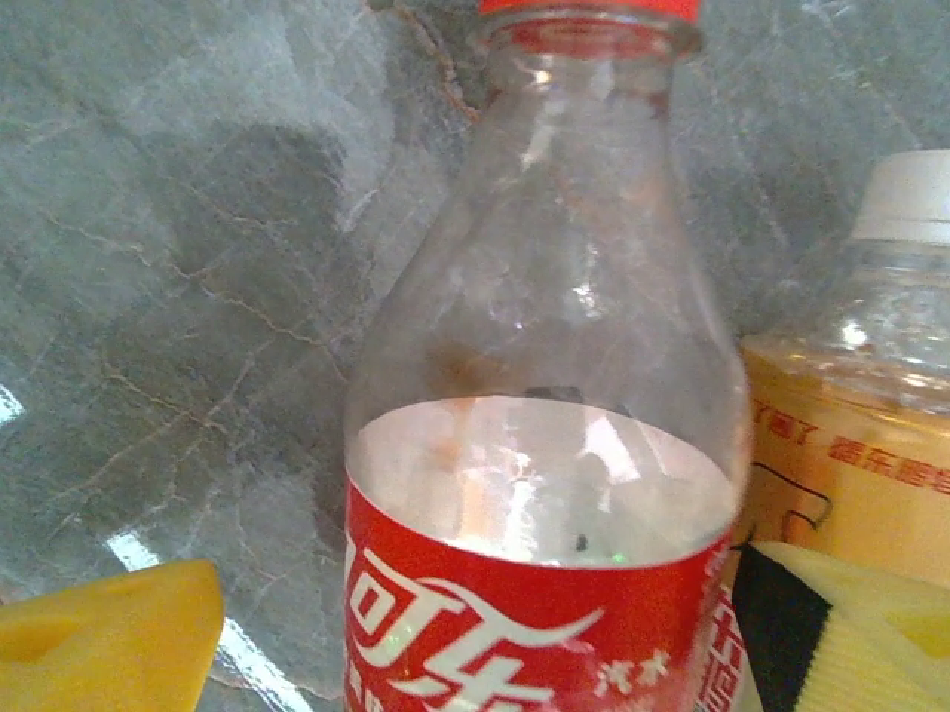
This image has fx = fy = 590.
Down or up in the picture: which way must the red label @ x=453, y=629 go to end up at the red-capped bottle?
up

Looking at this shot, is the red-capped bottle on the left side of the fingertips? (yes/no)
No

